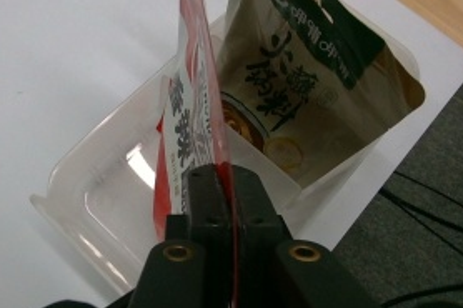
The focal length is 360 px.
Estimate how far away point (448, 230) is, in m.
0.985
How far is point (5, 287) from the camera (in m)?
0.267
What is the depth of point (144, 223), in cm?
28.4
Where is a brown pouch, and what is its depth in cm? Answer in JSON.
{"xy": [302, 79], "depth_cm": 20.9}
